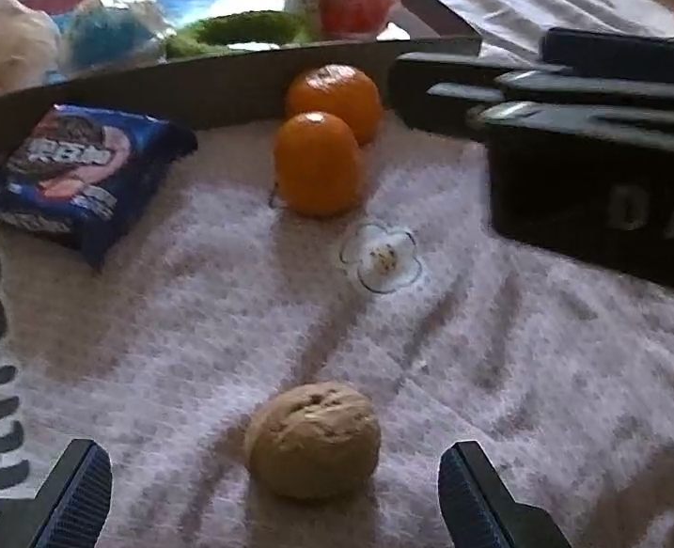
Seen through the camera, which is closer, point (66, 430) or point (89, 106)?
point (66, 430)

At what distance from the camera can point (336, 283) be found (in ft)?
0.64

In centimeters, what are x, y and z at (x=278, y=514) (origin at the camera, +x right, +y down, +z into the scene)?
(-1.4, 6.1, 13.9)

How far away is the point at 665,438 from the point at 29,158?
9.65 inches

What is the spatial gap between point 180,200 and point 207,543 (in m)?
0.13

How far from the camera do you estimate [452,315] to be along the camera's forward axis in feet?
0.65

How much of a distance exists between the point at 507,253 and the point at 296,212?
0.08 metres

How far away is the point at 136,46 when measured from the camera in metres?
0.23

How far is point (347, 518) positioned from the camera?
0.458 ft

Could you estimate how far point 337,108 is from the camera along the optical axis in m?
0.23

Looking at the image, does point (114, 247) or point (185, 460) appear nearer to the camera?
point (185, 460)

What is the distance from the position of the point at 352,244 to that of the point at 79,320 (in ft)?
0.32

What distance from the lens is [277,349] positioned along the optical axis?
178 mm

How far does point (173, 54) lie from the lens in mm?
256

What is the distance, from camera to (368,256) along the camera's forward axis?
0.676 ft

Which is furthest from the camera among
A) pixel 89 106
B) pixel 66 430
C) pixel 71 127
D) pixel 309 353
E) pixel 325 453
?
pixel 89 106

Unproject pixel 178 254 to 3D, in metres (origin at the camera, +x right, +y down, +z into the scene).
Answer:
(-0.055, -0.007, 0.195)

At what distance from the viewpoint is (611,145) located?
0.230 feet

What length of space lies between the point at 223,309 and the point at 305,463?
0.232ft

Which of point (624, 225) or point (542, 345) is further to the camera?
point (542, 345)

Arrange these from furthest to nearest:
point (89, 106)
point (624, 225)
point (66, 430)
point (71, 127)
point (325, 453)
point (89, 106) > point (71, 127) > point (66, 430) > point (325, 453) > point (624, 225)

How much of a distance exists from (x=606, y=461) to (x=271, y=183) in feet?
0.52

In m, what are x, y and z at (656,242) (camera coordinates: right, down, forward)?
(0.044, -0.005, 0.071)
